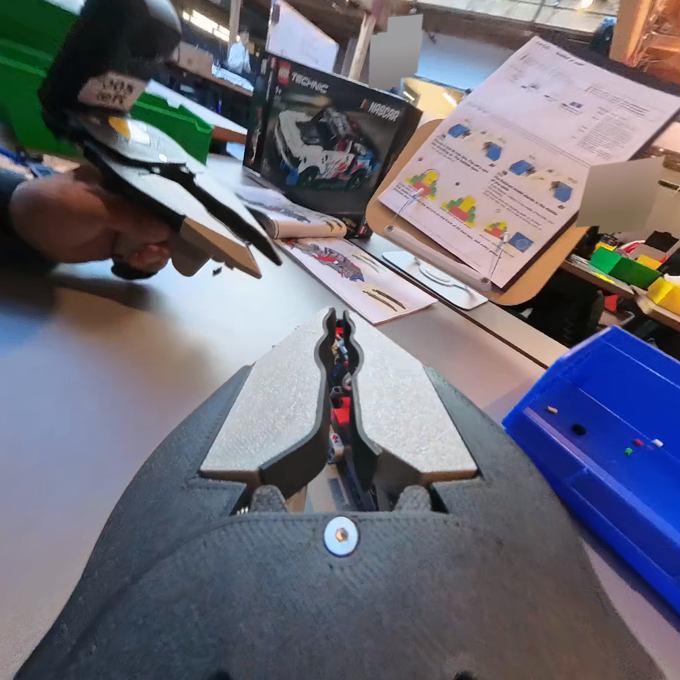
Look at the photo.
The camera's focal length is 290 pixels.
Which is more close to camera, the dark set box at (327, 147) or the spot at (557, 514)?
spot at (557, 514)
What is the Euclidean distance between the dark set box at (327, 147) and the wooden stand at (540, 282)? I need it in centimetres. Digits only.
53.4
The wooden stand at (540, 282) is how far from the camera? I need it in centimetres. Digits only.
46.0
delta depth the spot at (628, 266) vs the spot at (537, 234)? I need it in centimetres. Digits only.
106.5
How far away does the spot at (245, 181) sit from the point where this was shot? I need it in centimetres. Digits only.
71.7
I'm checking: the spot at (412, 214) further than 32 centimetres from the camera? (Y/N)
Y
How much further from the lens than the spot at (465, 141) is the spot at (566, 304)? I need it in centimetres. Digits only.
120.0
